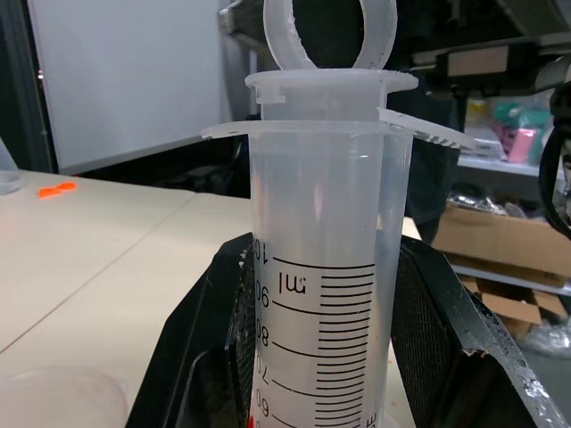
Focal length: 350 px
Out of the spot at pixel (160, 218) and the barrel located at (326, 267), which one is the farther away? The spot at pixel (160, 218) is deeper.
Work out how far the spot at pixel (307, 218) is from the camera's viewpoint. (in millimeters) It's 76 mm away.
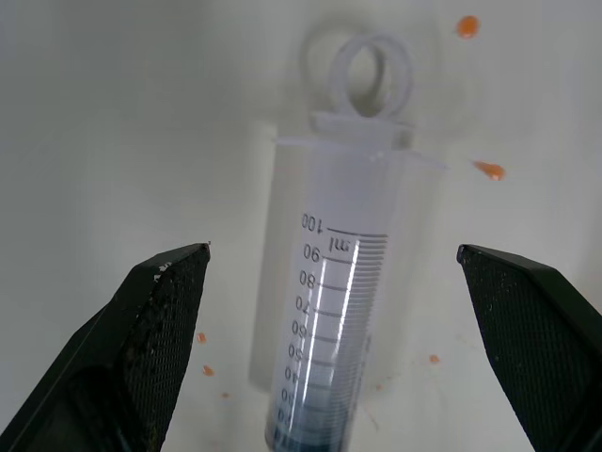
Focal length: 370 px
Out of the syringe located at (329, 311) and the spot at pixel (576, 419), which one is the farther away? The syringe located at (329, 311) is deeper.
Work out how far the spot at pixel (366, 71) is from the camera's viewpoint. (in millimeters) It's 139 mm away.
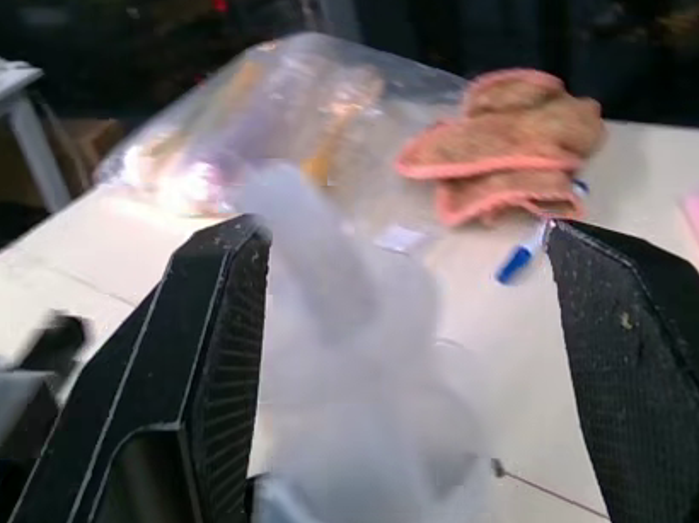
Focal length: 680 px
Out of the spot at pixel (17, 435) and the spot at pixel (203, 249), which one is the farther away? The spot at pixel (17, 435) is deeper.
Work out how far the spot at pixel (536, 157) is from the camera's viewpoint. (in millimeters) It's 517 mm away.
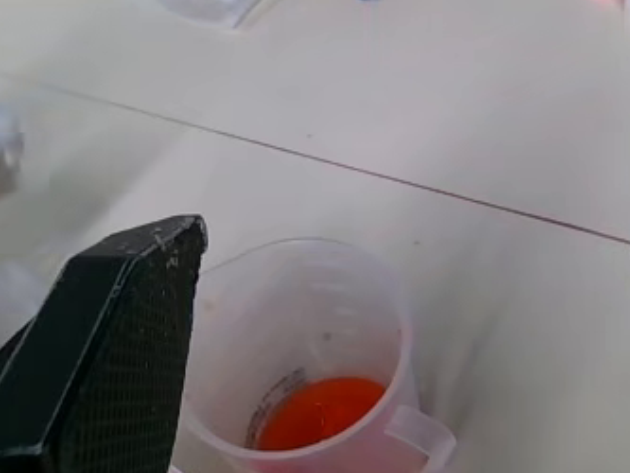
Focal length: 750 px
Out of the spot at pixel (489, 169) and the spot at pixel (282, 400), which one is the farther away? The spot at pixel (489, 169) is deeper.
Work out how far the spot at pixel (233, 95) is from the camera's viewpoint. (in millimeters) It's 475 mm away.
